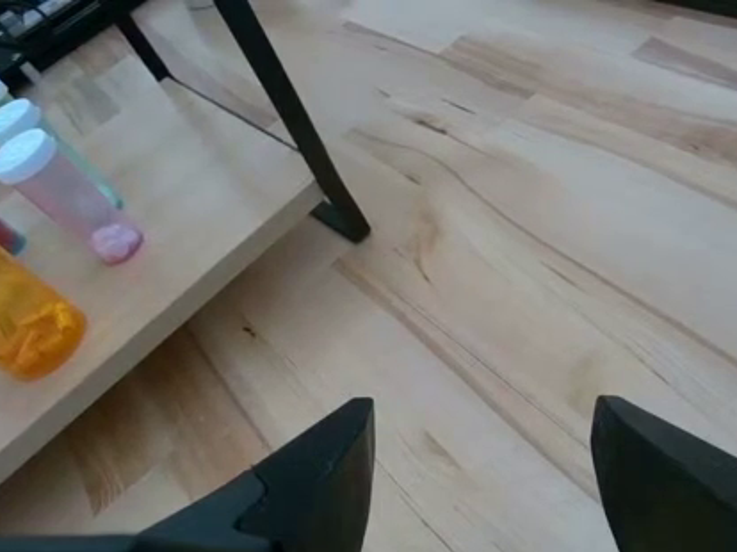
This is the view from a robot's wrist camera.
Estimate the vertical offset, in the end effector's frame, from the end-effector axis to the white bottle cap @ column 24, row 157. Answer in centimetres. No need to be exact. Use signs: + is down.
-4

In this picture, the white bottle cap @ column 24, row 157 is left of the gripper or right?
left

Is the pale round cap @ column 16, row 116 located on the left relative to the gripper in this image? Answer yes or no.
yes

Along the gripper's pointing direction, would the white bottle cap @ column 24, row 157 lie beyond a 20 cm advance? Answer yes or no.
no

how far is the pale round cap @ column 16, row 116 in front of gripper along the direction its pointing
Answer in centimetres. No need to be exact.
18

